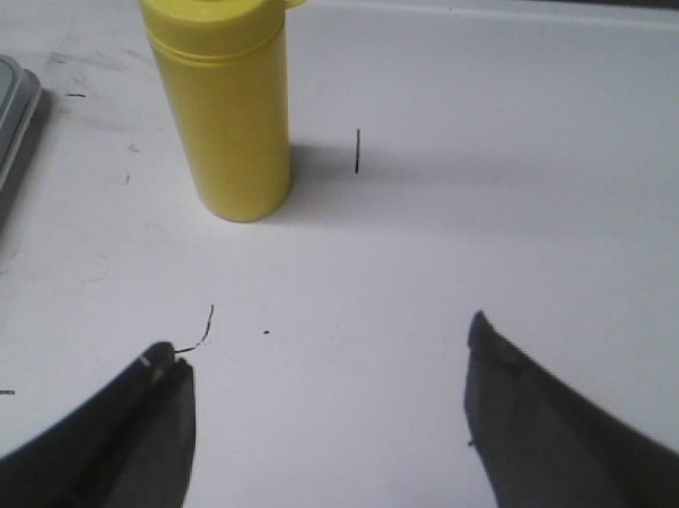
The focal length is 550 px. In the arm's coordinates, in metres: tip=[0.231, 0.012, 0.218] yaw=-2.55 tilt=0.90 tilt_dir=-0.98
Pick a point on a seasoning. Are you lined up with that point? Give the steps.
Seasoning: at (223, 104)
Going straight down, the gripper lands at: (329, 490)
Offset right in the picture ~ -0.045 m
Offset up in the picture ~ 0.151 m
Picture right, in the arm's axes = (cos(yaw), sin(yaw)) = (cos(-2.55), sin(-2.55)) = (-0.830, -0.558)
Picture up, in the arm's axes = (-sin(yaw), cos(yaw)) = (0.558, -0.830)
Move = offset right * picture right + offset up * picture up = -0.045 * (-0.830, -0.558) + 0.151 * (0.558, -0.830) = (0.122, -0.100) m
Goal = tip + move = (0.231, 0.012) + (0.122, -0.100) = (0.353, -0.088) m
Distance to move = sqrt(0.122**2 + (-0.100)**2) = 0.158 m
Lined up (within 0.02 m)? 0.158 >= 0.02, so no
